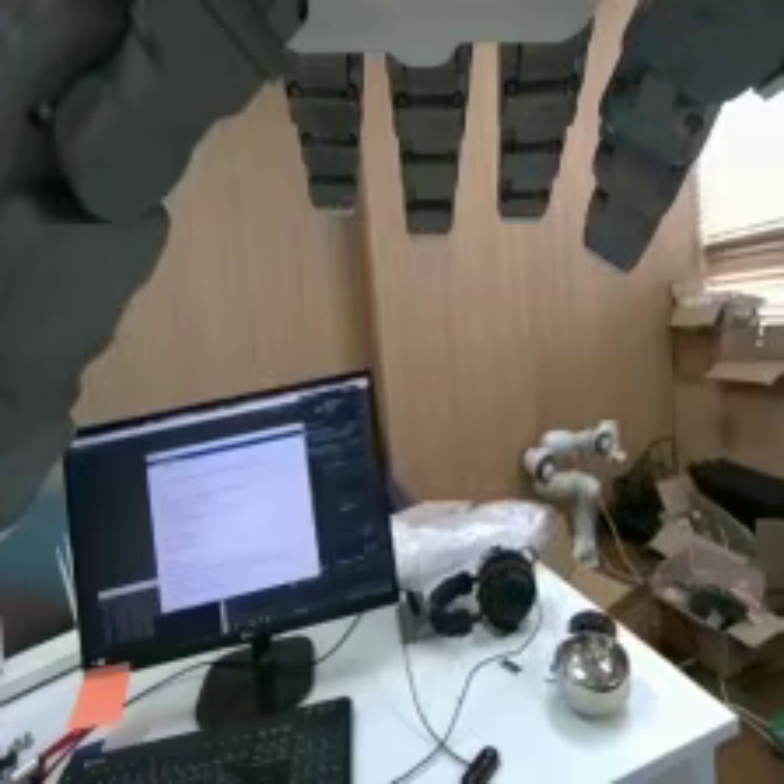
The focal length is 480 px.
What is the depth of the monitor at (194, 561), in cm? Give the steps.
Physical size ≈ 54.4 cm
Edges: (75, 577), (391, 537)
Apparent size = √((391 − 75)² + (577 − 537)²) = 319 px
Depth = focal length × physical size / apparent size = 480 × 54.4 / 319 = 81.9 cm
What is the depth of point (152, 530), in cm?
82.8
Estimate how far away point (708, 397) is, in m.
2.945
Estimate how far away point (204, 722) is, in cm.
79.0
